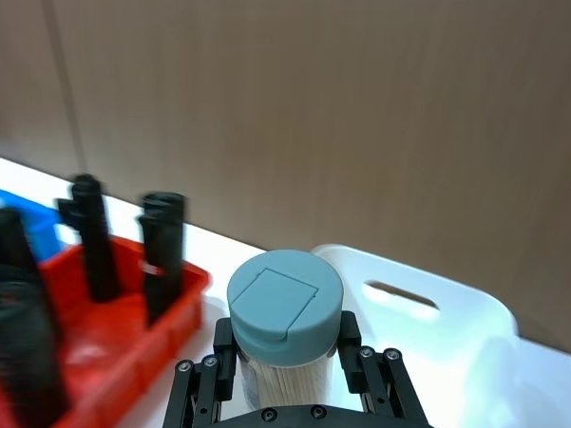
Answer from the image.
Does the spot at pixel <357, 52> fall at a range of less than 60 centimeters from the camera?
Yes

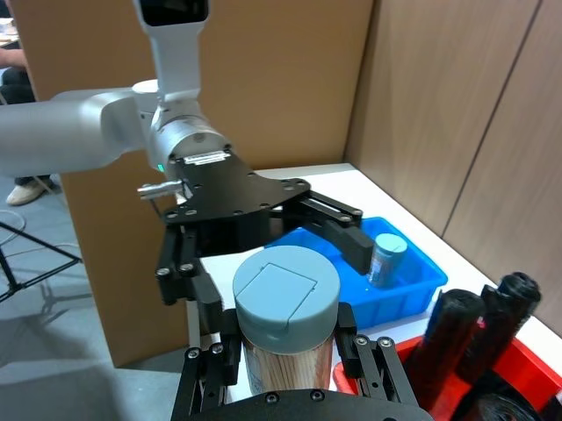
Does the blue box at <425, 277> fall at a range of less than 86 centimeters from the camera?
Yes

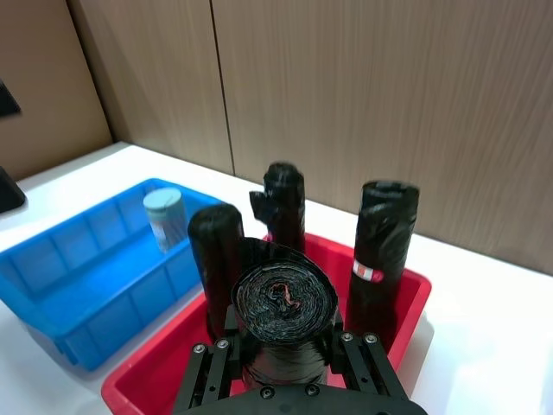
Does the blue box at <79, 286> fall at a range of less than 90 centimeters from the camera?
Yes

